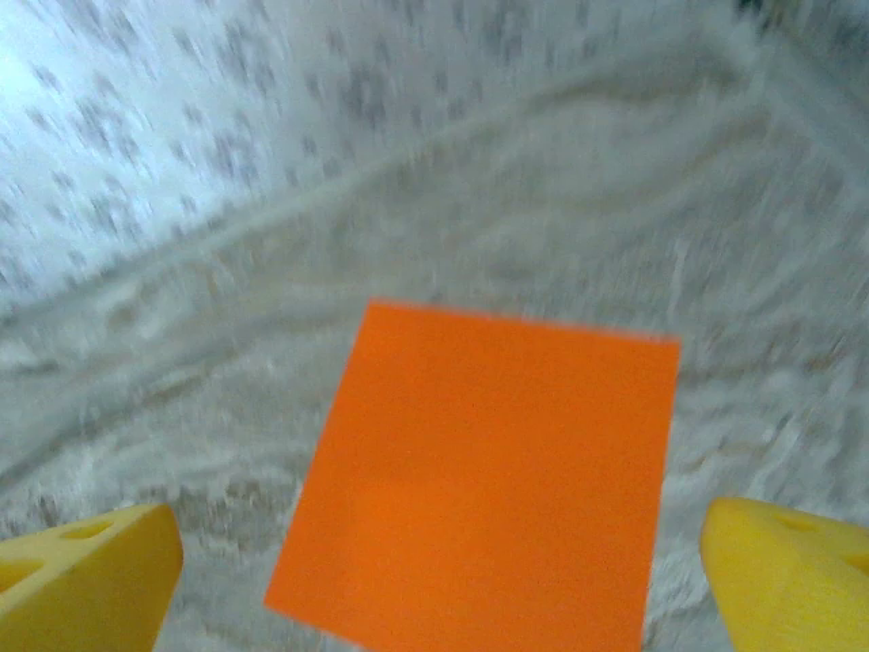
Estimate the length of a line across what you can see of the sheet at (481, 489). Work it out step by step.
Actual size ≈ 19.6 cm
Endpoints: (310, 467), (657, 513)
Size in pixels = √((657 − 310)² + (513 − 467)²) = 350 px
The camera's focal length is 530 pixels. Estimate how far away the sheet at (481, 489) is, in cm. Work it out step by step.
Distance from the camera = focal length × actual size ÷ size in pixels = 530 × 19.6 ÷ 350 = 29.7 cm
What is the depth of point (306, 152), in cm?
42.4
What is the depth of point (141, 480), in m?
0.359
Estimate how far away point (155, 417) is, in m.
0.378
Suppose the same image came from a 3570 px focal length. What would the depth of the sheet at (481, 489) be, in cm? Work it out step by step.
Distance from the camera = focal length × actual size ÷ size in pixels = 3570 × 19.6 ÷ 350 = 199.9 cm
